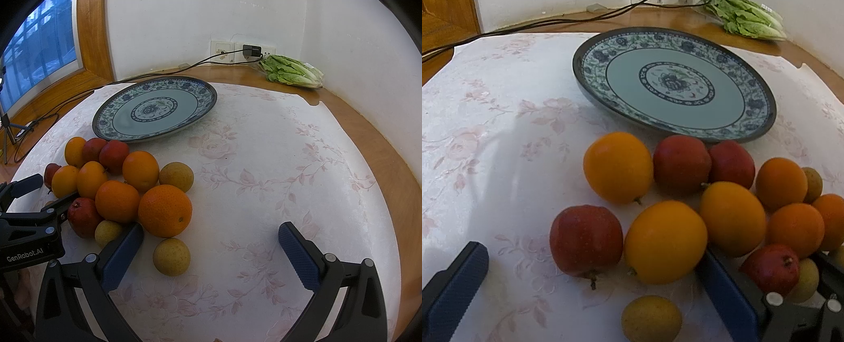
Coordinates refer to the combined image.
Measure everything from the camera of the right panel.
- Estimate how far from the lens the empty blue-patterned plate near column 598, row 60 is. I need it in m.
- I'd say 0.202 metres.
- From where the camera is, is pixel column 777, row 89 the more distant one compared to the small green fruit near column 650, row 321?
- Yes
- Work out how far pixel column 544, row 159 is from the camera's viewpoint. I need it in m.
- Roughly 0.140 metres from the viewpoint.
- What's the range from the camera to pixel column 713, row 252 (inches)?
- Roughly 3.9 inches.
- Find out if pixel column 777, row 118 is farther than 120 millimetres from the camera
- Yes
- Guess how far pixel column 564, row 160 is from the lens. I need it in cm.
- It's about 14.2 centimetres away.
